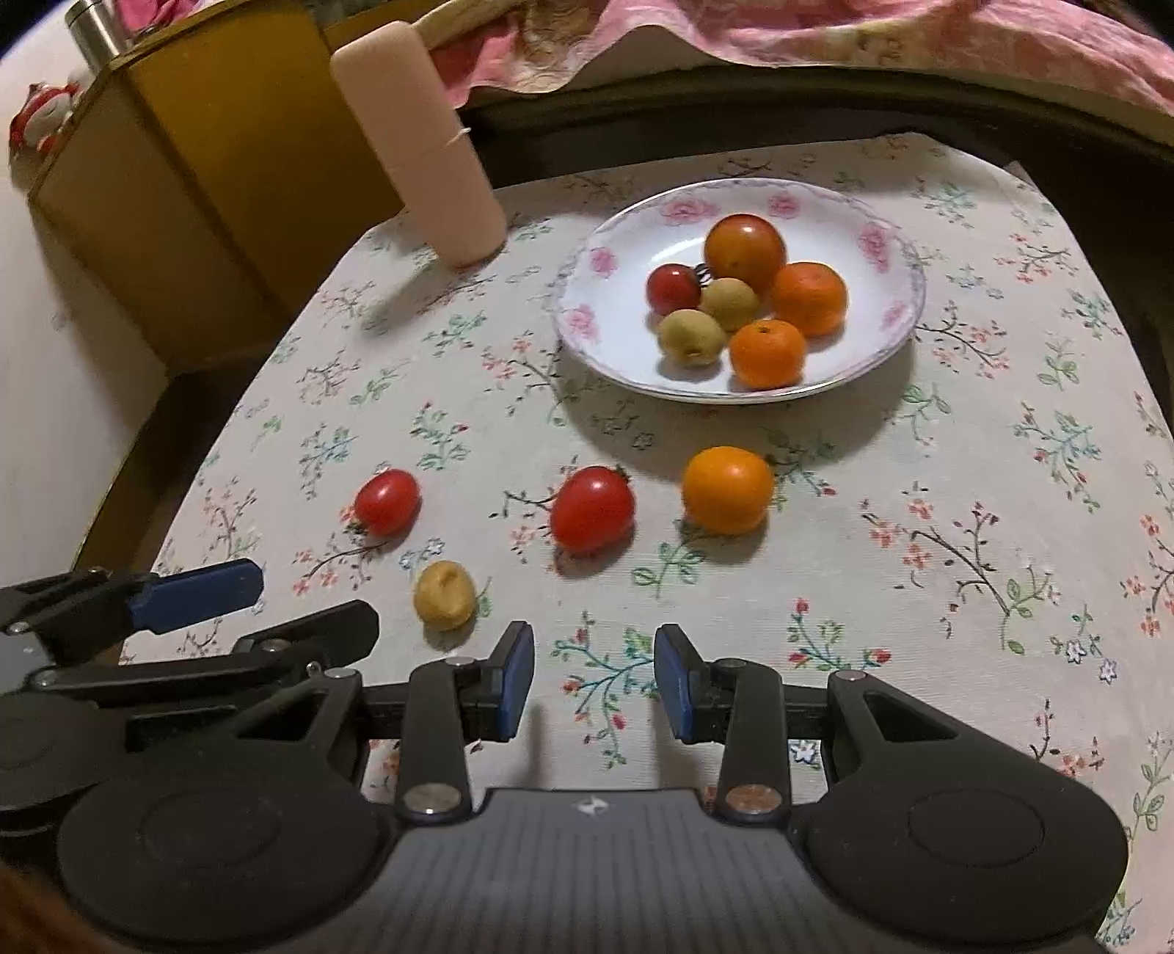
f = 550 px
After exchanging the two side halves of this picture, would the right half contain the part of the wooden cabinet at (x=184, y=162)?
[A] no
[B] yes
B
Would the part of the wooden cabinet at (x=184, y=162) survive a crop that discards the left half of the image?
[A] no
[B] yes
A
